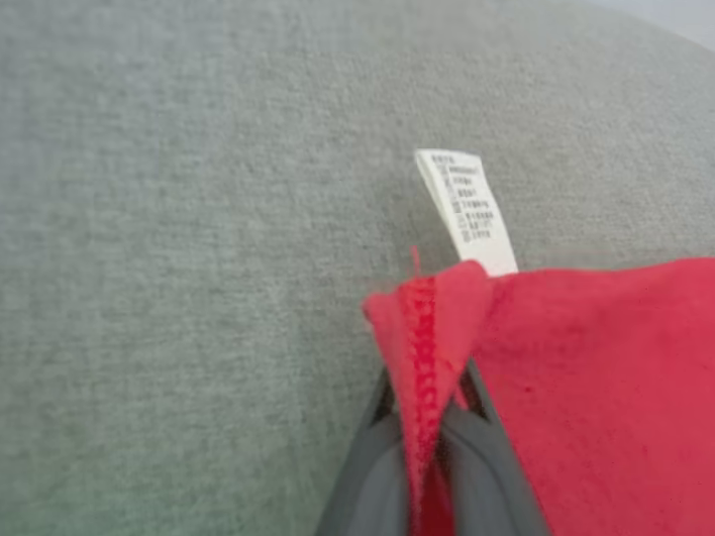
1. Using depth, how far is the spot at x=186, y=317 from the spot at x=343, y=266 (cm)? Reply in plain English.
Roughly 3.5 centimetres.
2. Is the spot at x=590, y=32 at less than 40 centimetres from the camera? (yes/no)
yes
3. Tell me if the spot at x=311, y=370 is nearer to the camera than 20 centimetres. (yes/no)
yes
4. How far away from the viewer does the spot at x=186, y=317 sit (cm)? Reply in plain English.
It's about 9.9 centimetres away.
